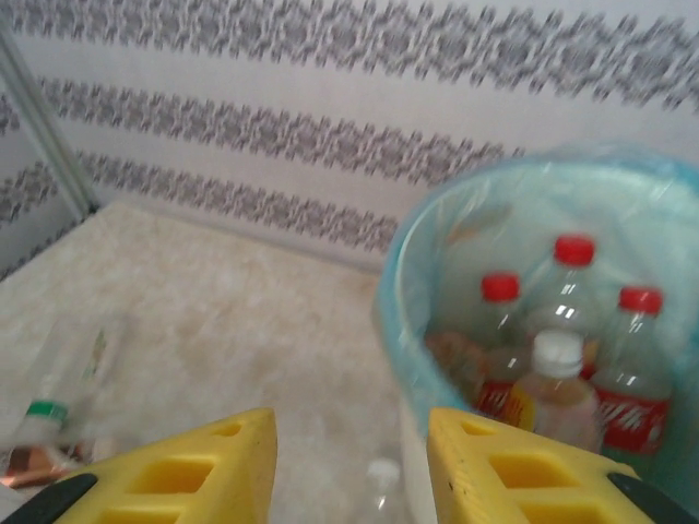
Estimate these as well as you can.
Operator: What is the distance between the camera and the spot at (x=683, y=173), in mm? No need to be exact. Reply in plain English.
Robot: The z-distance from the camera to the spot at (x=683, y=173) is 302mm.
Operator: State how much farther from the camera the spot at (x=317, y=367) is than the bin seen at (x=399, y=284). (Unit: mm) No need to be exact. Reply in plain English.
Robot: The depth of the spot at (x=317, y=367) minus the depth of the bin seen at (x=399, y=284) comes out to 311mm.
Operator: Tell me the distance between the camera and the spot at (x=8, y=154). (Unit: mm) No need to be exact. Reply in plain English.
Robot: The spot at (x=8, y=154) appears at a camera distance of 721mm.
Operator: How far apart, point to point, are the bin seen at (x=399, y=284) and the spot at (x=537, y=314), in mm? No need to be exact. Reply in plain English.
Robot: distance from the bin seen at (x=399, y=284) to the spot at (x=537, y=314) is roughly 191mm
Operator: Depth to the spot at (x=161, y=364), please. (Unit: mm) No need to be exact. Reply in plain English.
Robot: The depth at the spot at (x=161, y=364) is 567mm.
